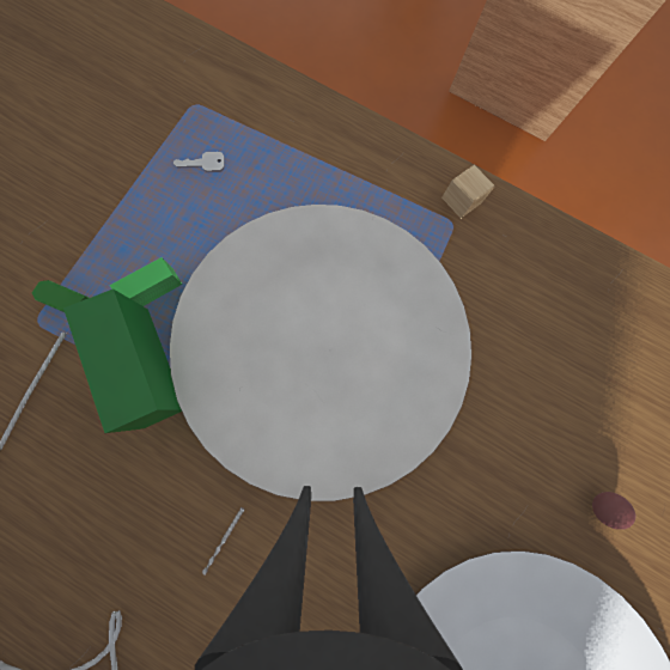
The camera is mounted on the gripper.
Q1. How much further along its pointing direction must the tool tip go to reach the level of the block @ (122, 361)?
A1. The remaining forward travel before the fingers are even with the block @ (122, 361) is 8.3 centimetres.

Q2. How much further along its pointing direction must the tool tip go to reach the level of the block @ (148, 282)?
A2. The remaining forward travel before the fingers are even with the block @ (148, 282) is 14.1 centimetres.

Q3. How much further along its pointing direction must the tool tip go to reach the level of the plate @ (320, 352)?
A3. The remaining forward travel before the fingers are even with the plate @ (320, 352) is 13.7 centimetres.

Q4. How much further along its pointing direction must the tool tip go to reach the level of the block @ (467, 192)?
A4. The remaining forward travel before the fingers are even with the block @ (467, 192) is 19.6 centimetres.

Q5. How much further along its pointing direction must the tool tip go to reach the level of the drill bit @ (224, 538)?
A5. The remaining forward travel before the fingers are even with the drill bit @ (224, 538) is 6.4 centimetres.

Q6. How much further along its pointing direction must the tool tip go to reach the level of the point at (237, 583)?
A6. The remaining forward travel before the fingers are even with the point at (237, 583) is 5.1 centimetres.

